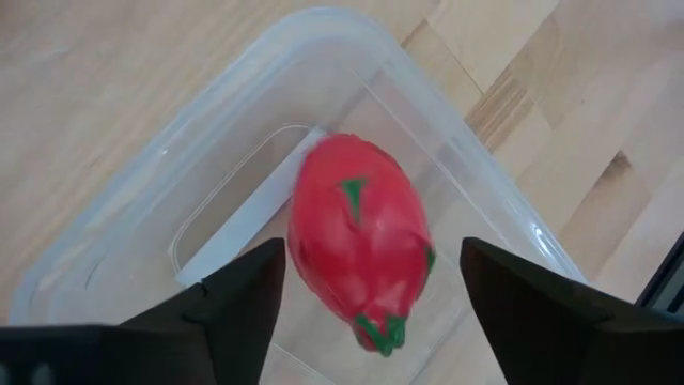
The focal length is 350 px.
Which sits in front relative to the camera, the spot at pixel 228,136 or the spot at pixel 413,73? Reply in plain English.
The closer one is the spot at pixel 228,136.
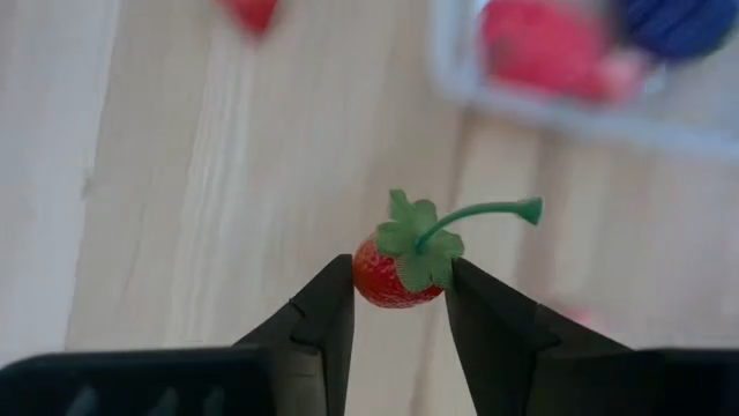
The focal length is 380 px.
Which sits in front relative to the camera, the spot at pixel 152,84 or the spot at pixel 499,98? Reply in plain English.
The closer one is the spot at pixel 499,98.
